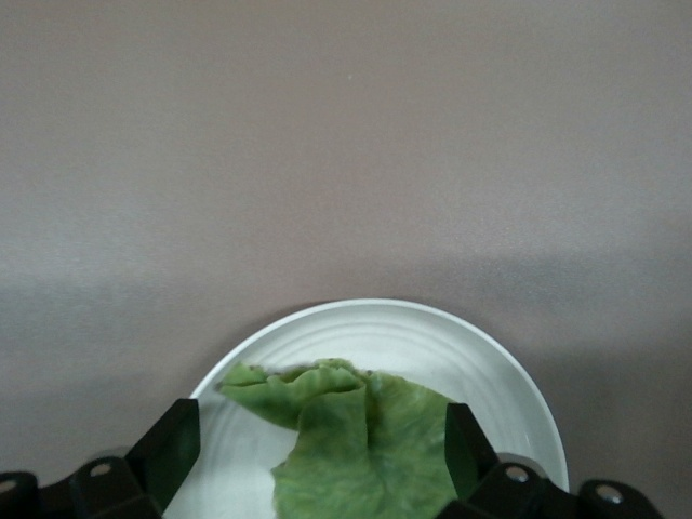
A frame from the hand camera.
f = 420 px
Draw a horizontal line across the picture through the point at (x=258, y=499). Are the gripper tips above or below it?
Above.
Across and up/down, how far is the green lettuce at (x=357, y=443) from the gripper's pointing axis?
Right 14 millimetres and down 29 millimetres.
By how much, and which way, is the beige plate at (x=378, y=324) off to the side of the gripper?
Right 25 millimetres.
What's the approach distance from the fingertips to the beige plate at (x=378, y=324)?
Approx. 48 millimetres.
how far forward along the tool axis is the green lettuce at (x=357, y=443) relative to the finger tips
Approx. 37 millimetres.
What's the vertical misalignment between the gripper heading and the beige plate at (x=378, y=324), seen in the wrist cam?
Up 28 millimetres.
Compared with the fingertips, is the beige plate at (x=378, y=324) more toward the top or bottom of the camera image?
Top.
